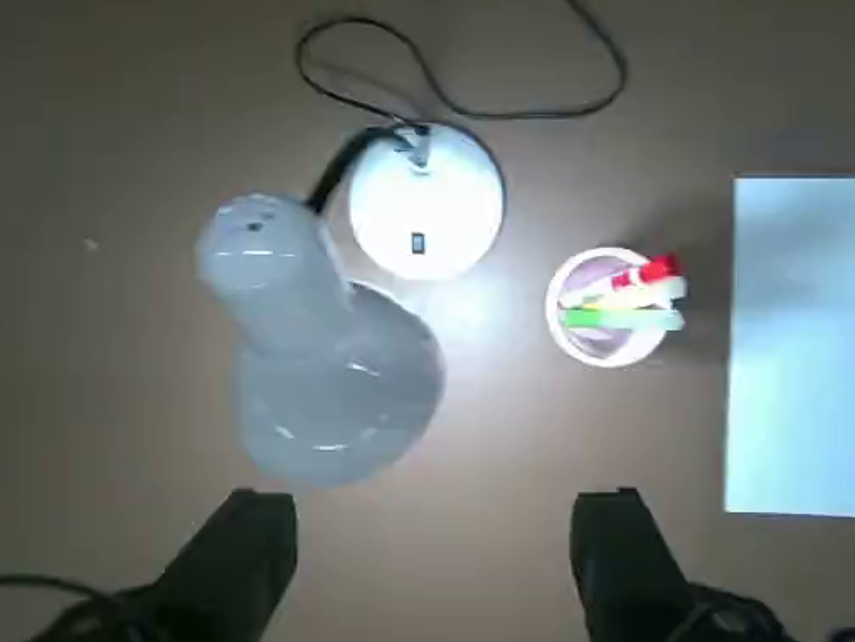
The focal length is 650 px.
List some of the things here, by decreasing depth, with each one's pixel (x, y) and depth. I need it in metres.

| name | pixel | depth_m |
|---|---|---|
| green marker | [571, 317] | 0.543 |
| white cup | [596, 347] | 0.528 |
| yellow marker | [663, 294] | 0.461 |
| red marker | [660, 268] | 0.450 |

